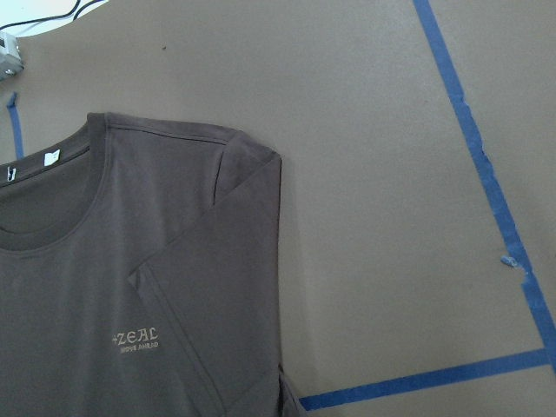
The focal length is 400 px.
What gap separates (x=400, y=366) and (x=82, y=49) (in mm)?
405

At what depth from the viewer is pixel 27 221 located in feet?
1.290

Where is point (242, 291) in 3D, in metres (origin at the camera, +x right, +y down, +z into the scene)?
(-0.028, 0.065, 0.310)

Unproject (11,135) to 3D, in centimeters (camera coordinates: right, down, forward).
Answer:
(-27.7, -7.5, 41.4)

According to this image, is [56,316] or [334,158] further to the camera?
[56,316]

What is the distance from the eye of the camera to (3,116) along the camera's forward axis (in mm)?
421

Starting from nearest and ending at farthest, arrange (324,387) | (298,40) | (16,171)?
(324,387) < (298,40) < (16,171)

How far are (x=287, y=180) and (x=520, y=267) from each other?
0.560 ft

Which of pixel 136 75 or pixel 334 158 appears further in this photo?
pixel 136 75

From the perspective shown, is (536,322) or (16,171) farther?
(16,171)

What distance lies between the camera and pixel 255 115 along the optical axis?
1.093 feet

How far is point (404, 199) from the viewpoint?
287mm

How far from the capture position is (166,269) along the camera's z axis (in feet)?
1.093

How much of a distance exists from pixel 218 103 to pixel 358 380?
0.803 feet

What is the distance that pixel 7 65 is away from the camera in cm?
40.3

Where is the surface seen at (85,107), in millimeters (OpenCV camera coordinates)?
(-188, -97, 389)

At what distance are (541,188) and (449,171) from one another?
0.057 meters

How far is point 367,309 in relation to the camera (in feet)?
0.933

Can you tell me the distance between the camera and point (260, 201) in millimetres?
314

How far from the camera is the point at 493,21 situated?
11.20 inches

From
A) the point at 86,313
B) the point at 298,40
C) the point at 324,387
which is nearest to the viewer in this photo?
the point at 324,387

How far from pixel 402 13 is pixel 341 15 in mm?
47

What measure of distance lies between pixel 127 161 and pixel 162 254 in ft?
0.312
